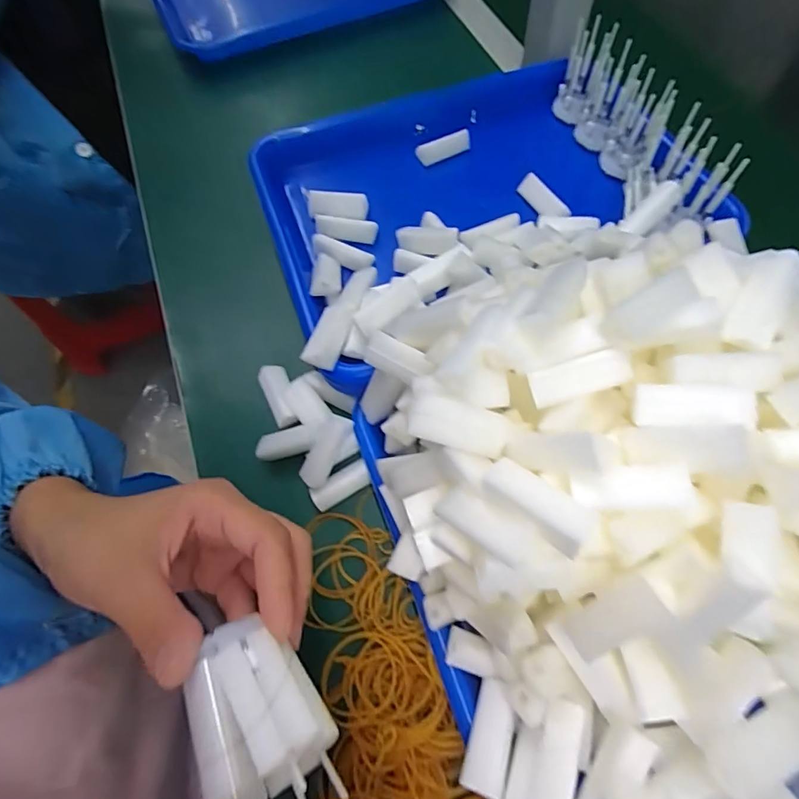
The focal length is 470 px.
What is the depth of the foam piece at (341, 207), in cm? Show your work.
Edges: (307, 203), (369, 206)
Actual span ≈ 5.0 cm
Span in the image = sqrt((369 - 307)^2 + (206 - 203)^2) = 62 px
Distance = focal length * actual span / span in the image = 470 * 5.0 / 62 = 37.9 cm
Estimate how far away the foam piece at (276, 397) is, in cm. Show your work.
Edges: (266, 365), (292, 425)
Actual span ≈ 4.7 cm
Span in the image = sqrt((292 - 266)^2 + (425 - 365)^2) = 65 px
Distance = focal length * actual span / span in the image = 470 * 4.7 / 65 = 34.0 cm
